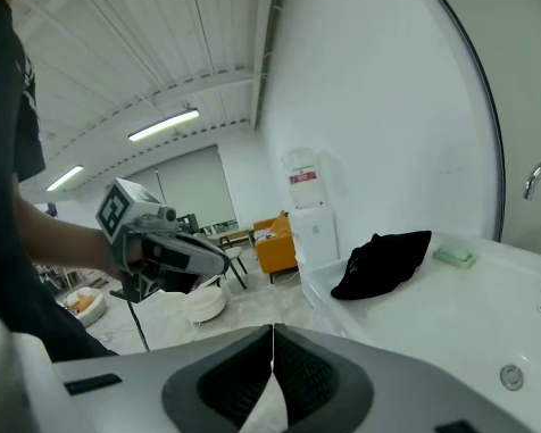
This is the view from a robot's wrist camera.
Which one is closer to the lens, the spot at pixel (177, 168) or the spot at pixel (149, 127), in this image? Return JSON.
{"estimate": "spot at pixel (149, 127)"}
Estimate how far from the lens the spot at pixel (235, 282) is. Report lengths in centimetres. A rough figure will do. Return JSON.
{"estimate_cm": 211}
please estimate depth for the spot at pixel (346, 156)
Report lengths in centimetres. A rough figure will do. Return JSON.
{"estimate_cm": 97}
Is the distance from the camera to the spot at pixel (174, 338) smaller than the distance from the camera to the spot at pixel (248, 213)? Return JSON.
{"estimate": true}
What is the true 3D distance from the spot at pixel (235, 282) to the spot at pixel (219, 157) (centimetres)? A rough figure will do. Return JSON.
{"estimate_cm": 298}
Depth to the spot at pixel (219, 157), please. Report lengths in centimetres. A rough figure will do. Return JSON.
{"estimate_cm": 392}
